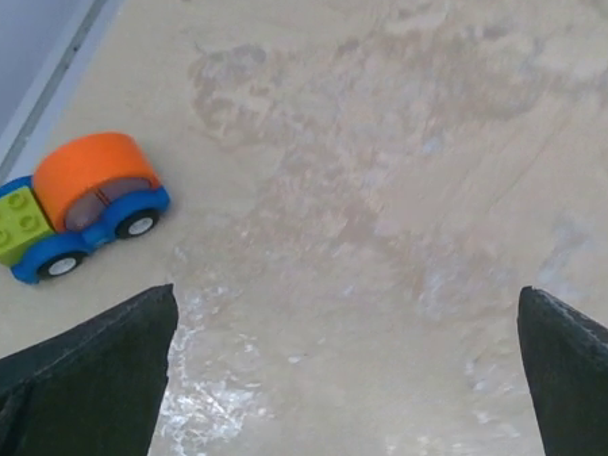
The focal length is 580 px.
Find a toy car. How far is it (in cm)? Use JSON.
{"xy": [92, 199], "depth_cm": 32.2}
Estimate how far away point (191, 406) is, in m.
0.324
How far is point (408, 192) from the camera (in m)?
0.389
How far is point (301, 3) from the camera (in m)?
0.435
